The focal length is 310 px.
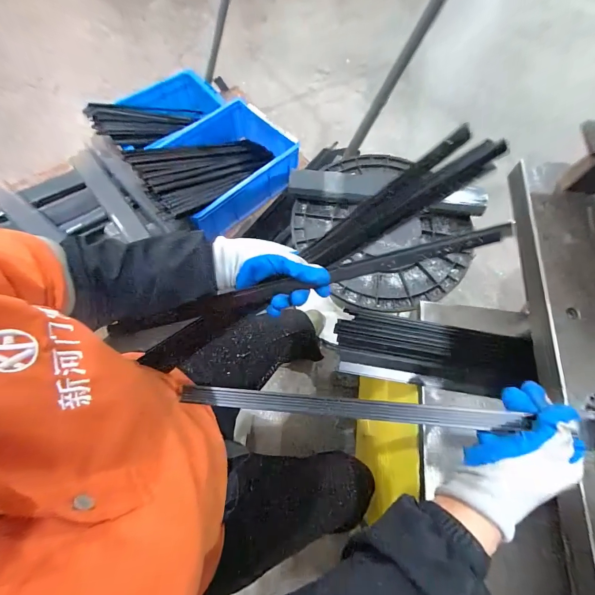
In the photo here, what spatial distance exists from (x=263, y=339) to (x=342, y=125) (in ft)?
5.48

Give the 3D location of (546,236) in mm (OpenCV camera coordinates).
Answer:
(368, -90, 465)

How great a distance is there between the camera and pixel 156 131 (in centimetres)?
121.0

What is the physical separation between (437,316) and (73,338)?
505 mm

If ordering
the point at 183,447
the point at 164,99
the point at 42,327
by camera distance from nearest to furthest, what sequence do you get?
1. the point at 42,327
2. the point at 183,447
3. the point at 164,99

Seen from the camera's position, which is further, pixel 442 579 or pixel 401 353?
pixel 401 353

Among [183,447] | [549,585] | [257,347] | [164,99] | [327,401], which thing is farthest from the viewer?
[164,99]

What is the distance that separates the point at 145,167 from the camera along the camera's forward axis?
1.03 meters

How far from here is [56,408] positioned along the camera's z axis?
0.663 feet

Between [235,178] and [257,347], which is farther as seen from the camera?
[235,178]

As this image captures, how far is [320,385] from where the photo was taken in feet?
3.70

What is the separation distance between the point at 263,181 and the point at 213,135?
0.32 meters

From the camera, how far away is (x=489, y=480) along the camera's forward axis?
26.2 cm

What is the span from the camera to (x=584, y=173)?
461 millimetres

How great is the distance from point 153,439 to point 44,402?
77 mm

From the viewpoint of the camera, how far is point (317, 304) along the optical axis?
1217 mm

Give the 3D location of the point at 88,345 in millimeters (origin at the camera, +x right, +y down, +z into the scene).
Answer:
(-157, 36, 236)

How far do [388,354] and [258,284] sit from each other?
23.1cm

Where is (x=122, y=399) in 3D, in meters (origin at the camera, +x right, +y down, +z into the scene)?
(-0.131, 0.076, 0.235)

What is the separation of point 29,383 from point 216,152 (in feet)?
3.80

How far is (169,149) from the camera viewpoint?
1120 mm

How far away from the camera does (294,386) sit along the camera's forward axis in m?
1.12

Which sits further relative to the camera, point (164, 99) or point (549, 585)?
point (164, 99)
